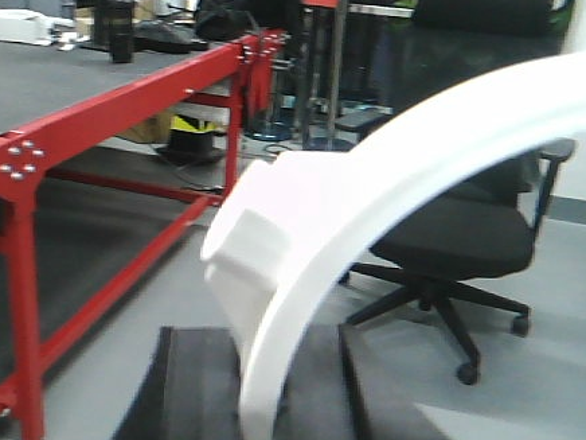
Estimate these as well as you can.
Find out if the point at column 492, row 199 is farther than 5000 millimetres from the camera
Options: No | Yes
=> No
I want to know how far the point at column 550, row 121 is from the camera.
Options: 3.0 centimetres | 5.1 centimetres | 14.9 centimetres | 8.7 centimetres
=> 8.7 centimetres
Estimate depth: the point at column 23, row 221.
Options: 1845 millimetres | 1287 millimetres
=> 1287 millimetres
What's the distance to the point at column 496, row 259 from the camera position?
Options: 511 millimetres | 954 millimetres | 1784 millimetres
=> 1784 millimetres
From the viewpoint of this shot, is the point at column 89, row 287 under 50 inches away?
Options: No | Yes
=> No
